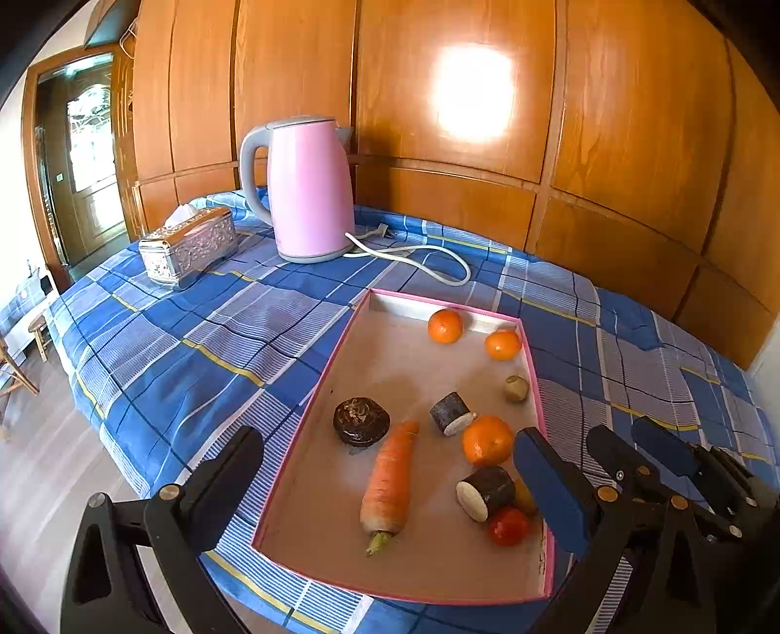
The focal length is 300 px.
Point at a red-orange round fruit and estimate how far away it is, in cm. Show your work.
Position in the image: (445, 324)
Endpoints: (427, 326), (462, 326)
Apparent span = 462 - 427 = 35 px
Actual span ~ 3.9 cm
Depth = focal length * actual span / apparent span = 300 * 3.9 / 35 = 33.4 cm
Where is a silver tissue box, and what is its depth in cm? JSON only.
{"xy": [174, 254], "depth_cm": 38.6}
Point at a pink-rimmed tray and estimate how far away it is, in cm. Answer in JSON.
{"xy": [385, 357], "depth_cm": 31.0}
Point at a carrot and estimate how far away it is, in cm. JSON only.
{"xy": [385, 500], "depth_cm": 16.7}
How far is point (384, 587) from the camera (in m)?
0.14
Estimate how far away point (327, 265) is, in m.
0.47
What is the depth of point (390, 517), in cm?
15.9
